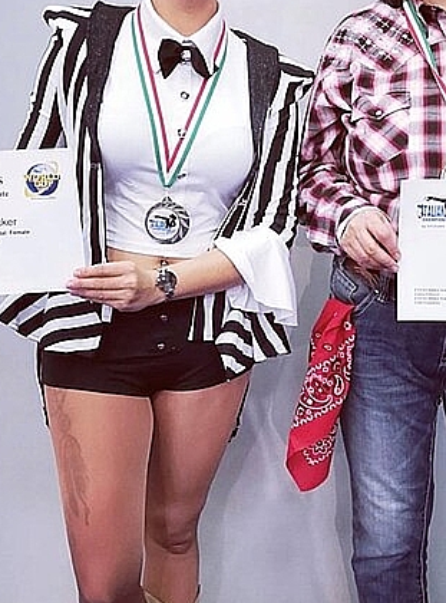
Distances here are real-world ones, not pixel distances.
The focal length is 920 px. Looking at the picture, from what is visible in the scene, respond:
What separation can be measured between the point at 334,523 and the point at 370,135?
3.96 feet

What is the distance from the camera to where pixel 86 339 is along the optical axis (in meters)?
1.63

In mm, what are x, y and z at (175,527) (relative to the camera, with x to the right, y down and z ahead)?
(-95, 456, 1835)

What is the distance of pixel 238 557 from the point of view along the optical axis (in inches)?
95.8

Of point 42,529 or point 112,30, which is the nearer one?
point 112,30

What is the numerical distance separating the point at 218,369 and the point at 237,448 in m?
0.73

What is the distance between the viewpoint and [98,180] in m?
1.60

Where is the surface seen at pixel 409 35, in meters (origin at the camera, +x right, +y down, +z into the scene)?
(0.32, -0.45, 1.59)

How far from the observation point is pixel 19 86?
2299 mm

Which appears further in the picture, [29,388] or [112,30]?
[29,388]

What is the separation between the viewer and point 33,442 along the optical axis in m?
2.43

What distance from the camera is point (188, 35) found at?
1.66 m

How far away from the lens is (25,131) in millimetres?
1663

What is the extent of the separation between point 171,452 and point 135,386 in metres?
0.16

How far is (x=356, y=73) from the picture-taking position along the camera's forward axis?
1604 mm

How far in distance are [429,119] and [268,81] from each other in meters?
0.32

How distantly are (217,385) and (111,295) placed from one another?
288 mm

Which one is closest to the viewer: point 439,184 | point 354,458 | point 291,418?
point 439,184

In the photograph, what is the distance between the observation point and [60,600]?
248 centimetres

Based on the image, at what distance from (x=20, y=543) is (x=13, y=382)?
1.46ft

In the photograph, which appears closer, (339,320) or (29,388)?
(339,320)

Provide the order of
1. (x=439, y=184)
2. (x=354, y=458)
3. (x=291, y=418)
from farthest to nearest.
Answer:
(x=291, y=418) > (x=354, y=458) > (x=439, y=184)

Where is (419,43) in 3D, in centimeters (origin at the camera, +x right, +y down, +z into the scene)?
(33, -43, 157)
